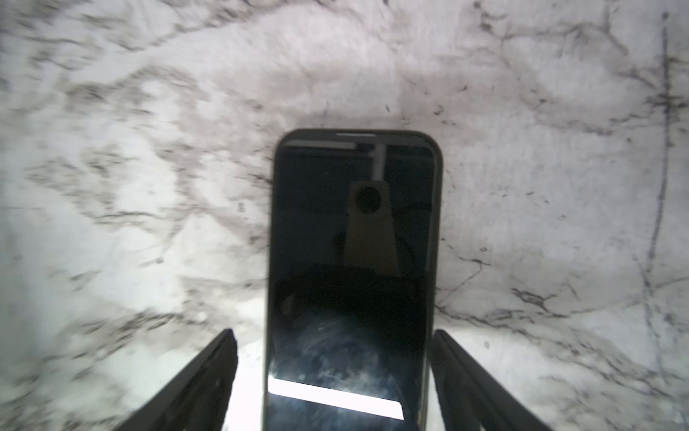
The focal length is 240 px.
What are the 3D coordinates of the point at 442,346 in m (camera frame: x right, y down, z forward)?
(0.040, 0.049, 0.090)

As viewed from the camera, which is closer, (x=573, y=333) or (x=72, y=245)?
(x=573, y=333)

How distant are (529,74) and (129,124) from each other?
0.655 ft

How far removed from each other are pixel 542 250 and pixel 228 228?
0.147 metres

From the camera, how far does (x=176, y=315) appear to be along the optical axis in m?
0.128

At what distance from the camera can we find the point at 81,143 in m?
0.135

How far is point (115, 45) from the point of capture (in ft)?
0.432

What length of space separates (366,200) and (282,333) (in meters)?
0.069

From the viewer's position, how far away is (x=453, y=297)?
0.110 metres

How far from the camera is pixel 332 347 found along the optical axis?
0.109 metres

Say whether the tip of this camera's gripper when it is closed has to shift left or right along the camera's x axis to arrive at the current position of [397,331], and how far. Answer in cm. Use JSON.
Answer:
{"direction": "right", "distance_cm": 2.8}

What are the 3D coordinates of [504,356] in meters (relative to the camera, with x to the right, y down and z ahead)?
(0.076, 0.063, 0.107)

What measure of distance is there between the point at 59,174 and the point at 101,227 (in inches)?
1.53

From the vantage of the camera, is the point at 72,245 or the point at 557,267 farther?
the point at 72,245

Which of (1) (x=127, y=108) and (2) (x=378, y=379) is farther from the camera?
(1) (x=127, y=108)

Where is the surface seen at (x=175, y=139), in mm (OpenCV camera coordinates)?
(-84, -34, 127)

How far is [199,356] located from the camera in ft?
0.259

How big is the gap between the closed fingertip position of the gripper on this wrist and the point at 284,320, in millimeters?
28

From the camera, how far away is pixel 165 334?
0.424 ft

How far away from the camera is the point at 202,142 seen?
0.125 metres

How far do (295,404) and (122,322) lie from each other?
10.4cm

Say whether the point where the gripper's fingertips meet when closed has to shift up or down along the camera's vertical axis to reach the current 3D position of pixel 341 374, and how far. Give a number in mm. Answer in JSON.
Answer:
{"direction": "down", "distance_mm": 20}

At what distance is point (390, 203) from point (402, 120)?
38 mm

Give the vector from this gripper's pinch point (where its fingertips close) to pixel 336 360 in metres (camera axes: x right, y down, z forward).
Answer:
(0.002, 0.014, 0.014)

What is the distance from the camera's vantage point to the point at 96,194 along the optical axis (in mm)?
134
